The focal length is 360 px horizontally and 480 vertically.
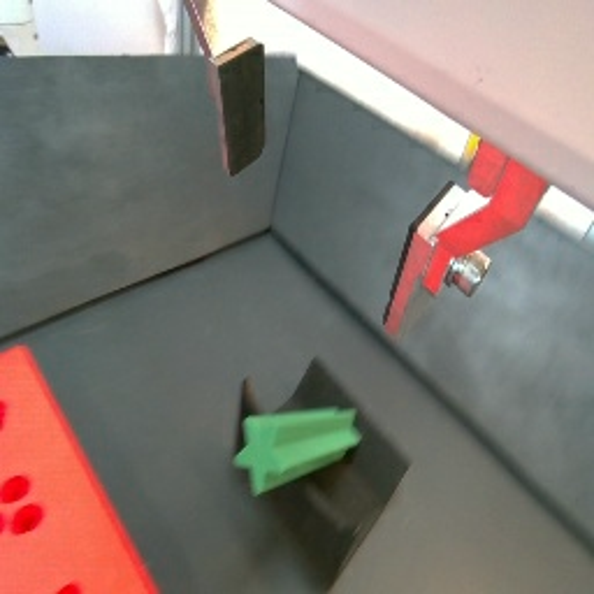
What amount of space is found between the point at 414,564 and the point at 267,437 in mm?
181

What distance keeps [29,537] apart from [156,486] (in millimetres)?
97

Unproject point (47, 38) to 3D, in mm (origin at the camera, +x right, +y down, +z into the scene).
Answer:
(-533, -431, 792)

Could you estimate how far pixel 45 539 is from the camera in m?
0.220

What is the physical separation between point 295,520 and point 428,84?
0.891 ft

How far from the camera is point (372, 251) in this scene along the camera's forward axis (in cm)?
49.6

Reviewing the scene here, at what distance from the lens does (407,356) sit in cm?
44.8

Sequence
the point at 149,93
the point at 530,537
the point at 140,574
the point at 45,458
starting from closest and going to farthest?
the point at 140,574 < the point at 45,458 < the point at 530,537 < the point at 149,93

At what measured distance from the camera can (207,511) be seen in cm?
30.0

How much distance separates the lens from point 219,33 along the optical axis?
0.384 feet

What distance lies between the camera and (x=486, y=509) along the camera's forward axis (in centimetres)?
35.2

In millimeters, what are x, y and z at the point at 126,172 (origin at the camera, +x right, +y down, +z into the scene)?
(-198, -115, 437)

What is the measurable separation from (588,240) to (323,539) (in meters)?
0.392

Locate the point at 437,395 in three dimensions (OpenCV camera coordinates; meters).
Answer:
(0.175, 0.086, 0.430)

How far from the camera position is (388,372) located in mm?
440

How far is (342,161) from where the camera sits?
548 millimetres

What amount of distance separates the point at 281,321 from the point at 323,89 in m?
0.316

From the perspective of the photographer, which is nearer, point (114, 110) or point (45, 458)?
point (45, 458)

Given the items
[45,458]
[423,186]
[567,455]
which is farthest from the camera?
[423,186]

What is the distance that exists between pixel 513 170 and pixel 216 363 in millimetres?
351

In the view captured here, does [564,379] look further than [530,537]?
Yes

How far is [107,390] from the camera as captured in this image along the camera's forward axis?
1.147 feet

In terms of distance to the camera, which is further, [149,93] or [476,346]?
[149,93]
